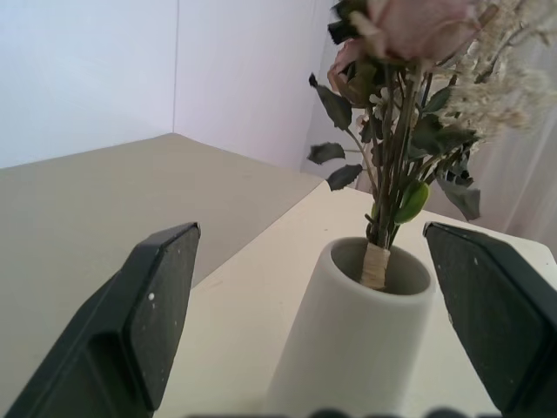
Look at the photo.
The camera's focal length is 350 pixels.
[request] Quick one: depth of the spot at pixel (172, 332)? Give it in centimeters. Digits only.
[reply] 8.0
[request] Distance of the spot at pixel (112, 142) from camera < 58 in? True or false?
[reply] True.
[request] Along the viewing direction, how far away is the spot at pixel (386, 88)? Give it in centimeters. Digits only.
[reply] 15.9
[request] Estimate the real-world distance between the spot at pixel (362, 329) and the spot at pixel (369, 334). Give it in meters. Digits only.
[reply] 0.004
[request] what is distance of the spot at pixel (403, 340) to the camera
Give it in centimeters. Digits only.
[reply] 16.4
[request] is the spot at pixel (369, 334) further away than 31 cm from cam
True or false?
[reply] False.
